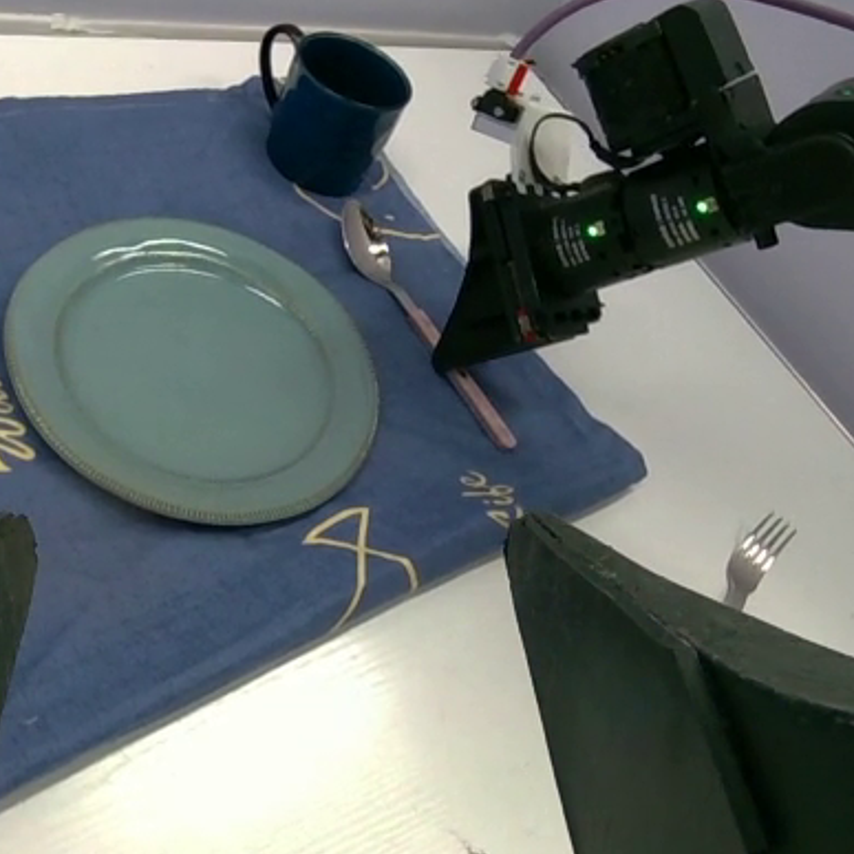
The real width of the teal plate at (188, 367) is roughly 22.0 cm.
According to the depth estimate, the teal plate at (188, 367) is 50.3 cm from the camera.
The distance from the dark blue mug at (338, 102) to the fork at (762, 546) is 42.7 cm.
